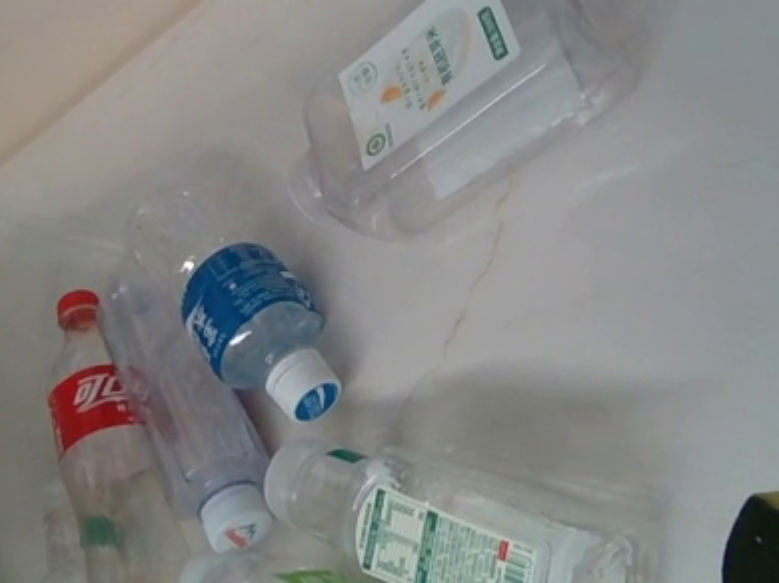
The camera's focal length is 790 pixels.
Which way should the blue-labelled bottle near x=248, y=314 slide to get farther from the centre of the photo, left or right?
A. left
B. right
A

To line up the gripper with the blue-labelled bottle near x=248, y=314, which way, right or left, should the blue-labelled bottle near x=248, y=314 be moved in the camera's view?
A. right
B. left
A

